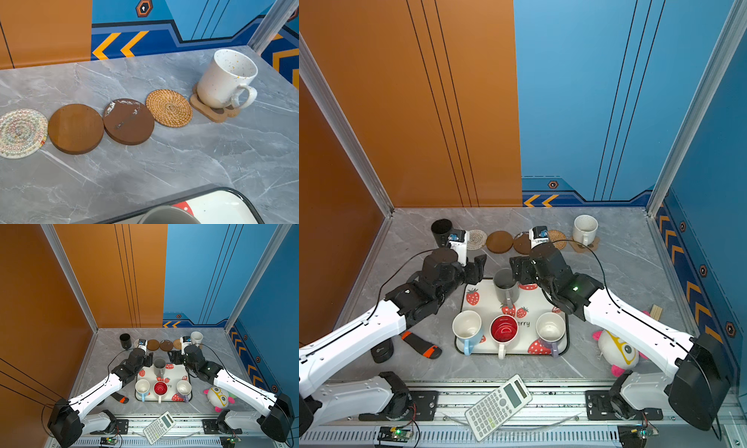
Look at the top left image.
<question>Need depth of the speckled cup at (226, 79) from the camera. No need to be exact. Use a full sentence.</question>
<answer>Along the camera's viewing axis, the speckled cup at (226, 79) is 0.44 meters out.</answer>
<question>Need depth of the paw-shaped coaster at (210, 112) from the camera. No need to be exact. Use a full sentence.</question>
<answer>Along the camera's viewing axis, the paw-shaped coaster at (210, 112) is 0.50 meters out.</answer>
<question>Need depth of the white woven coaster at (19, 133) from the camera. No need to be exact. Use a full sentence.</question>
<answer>Along the camera's viewing axis, the white woven coaster at (19, 133) is 0.32 meters out.</answer>
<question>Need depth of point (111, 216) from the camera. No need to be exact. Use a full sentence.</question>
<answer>Along the camera's viewing axis, point (111, 216) is 0.29 meters out.</answer>
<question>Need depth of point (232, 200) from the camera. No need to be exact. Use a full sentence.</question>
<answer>Along the camera's viewing axis, point (232, 200) is 0.36 meters out.</answer>
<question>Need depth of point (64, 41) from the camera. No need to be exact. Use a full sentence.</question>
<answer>Along the camera's viewing axis, point (64, 41) is 0.48 meters out.</answer>
